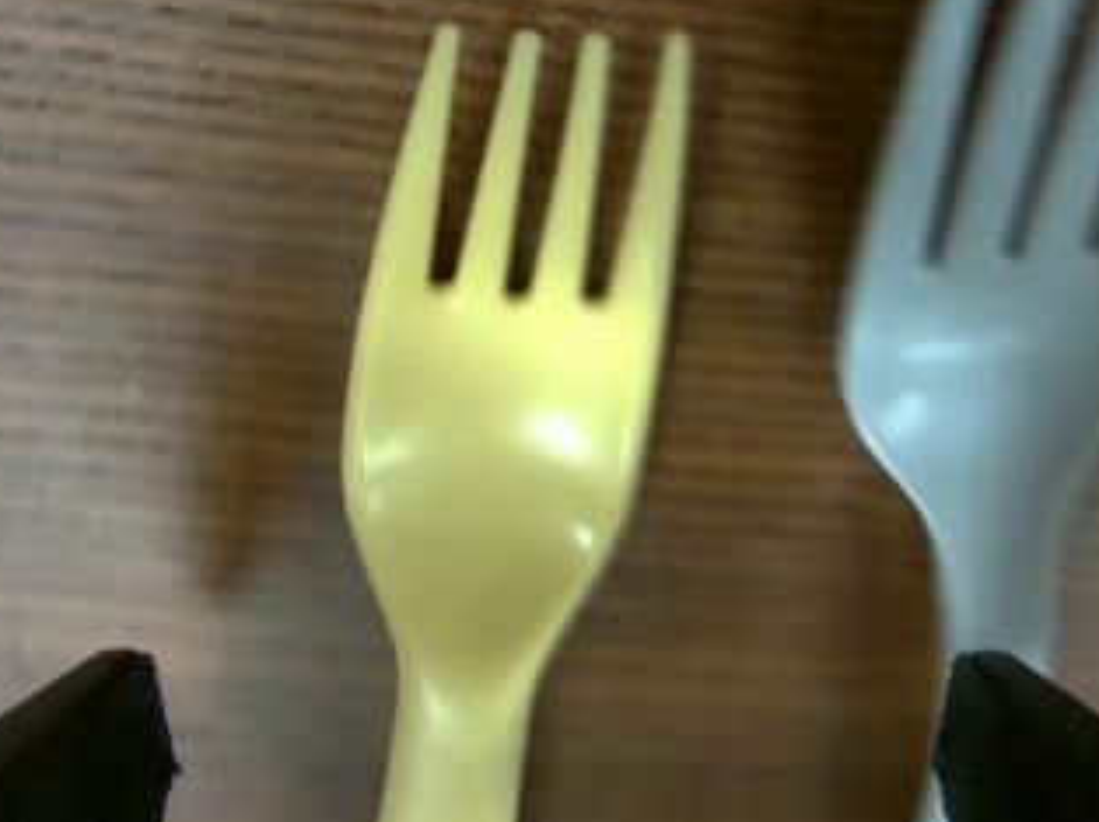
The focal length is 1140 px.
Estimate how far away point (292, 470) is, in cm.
10.1
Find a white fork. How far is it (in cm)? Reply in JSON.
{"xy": [1090, 197], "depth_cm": 9.5}
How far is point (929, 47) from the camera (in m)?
0.089
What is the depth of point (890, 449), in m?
0.104
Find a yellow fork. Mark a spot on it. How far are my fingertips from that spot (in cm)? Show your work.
Where the fingertips would meet: pixel (555, 706), depth ~ 9.5 cm
Yellow fork: pixel (509, 442), depth ~ 9.5 cm
Ahead = object depth - fingertip depth = 9.5 - 9.5 = 0.0 cm
Right of the fingertips ~ -0.4 cm
Down from the fingertips ~ -2.2 cm
Distance = sqrt(ahead**2 + right**2 + down**2) = sqrt(0.0**2 + (-0.4)**2 + (-2.2)**2) = 2.2 cm
